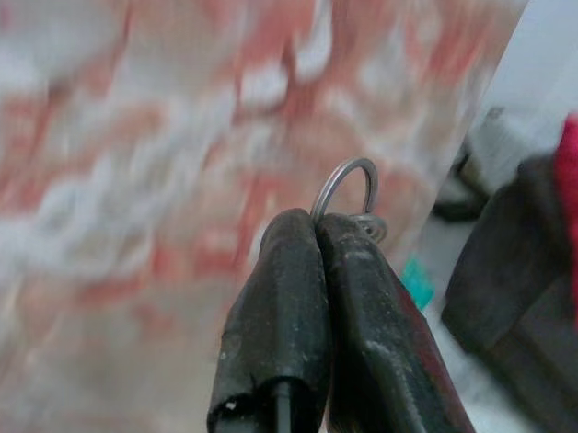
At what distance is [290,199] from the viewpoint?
0.268 meters

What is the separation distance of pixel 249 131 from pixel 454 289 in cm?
75.2

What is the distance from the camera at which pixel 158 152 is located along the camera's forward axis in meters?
0.211

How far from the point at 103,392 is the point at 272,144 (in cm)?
27.0

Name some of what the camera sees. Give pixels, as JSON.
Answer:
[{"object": "key ring", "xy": [346, 189]}]

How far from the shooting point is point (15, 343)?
258 millimetres

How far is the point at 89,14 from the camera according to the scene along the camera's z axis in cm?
16.1

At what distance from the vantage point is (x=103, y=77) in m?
0.178

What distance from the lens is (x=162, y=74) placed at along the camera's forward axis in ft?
0.617

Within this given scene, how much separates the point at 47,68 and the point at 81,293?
5.95 inches

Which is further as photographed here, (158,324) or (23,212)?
(158,324)

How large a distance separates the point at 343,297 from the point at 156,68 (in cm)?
17.0

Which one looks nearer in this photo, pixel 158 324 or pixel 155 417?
pixel 158 324

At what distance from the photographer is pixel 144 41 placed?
0.176 metres

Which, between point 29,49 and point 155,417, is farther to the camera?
point 155,417

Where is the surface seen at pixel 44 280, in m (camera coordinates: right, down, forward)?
(-0.157, 0.041, 0.234)

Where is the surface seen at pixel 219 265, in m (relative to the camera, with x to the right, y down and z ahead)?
(-0.053, 0.037, 0.282)

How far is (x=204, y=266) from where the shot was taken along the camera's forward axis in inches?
10.92
